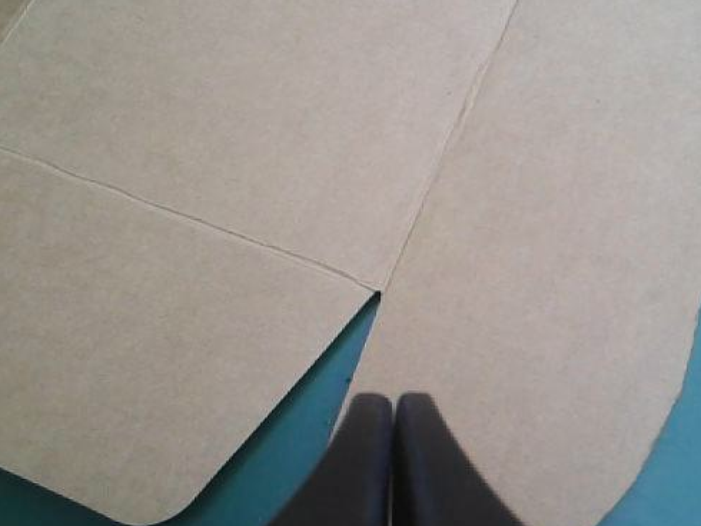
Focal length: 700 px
The range from the camera to the spot at pixel (193, 502) is 0.212 m.
Out of the spot at pixel (331, 292) and the spot at pixel (128, 55), the one further from the camera is the spot at pixel (128, 55).
The camera is separated from the spot at pixel (291, 440) by 0.217 m.
The range from the camera to the spot at pixel (361, 259) is 0.237 m.
In this image, the depth of the spot at pixel (93, 162) is roughly 0.267 m.
The depth of the spot at pixel (425, 139) is 0.252 m.
